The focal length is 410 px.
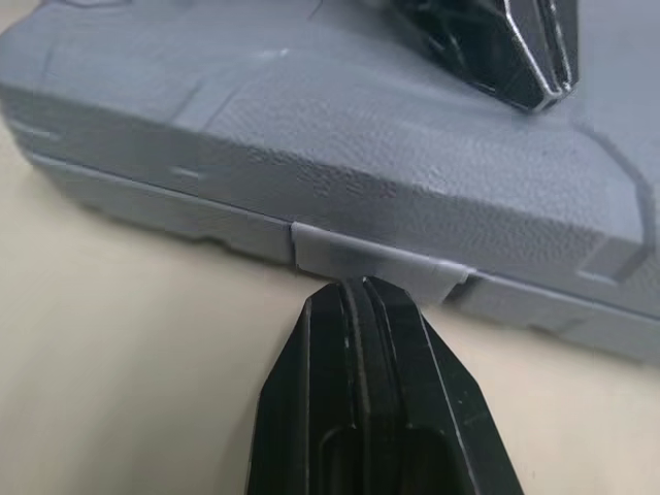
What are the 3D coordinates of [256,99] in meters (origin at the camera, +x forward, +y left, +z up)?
(0.079, 0.015, 0.029)

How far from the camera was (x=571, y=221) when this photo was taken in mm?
72

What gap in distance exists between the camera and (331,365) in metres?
0.062

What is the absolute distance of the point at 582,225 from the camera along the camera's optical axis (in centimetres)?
7.2

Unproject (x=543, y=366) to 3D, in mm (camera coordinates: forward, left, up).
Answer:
(102, -54, -30)

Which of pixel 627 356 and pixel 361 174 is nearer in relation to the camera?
pixel 361 174

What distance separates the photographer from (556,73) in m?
0.076

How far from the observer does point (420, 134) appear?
7.6cm

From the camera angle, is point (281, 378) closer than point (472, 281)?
Yes

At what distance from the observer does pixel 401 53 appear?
9.1 cm

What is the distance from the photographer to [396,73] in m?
0.086

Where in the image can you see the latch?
(373, 270)

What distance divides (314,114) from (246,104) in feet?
0.043

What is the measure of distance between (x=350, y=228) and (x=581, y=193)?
0.147 ft

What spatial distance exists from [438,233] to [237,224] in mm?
45

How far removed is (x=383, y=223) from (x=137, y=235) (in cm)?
7.3

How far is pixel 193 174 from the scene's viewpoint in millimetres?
86
